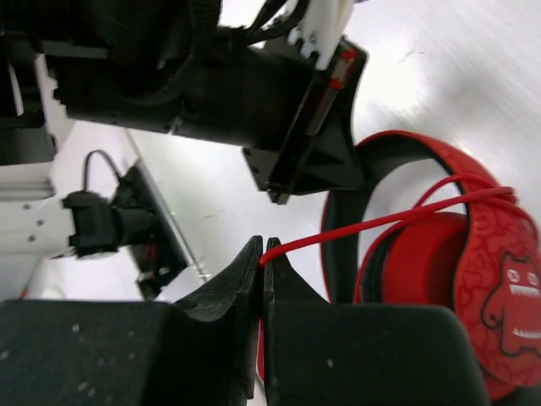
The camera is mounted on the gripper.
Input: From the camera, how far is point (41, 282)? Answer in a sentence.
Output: In camera coordinates, point (41, 282) has a depth of 78.5 centimeters.
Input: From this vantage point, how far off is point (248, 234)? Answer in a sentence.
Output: The distance from the camera to point (248, 234) is 43.2 centimeters.
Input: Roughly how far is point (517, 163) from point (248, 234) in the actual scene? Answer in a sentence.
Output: The direct distance between point (517, 163) and point (248, 234) works out to 29.6 centimeters.
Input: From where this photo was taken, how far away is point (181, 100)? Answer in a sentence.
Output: From the look of it, point (181, 100) is 15.5 centimeters from the camera.
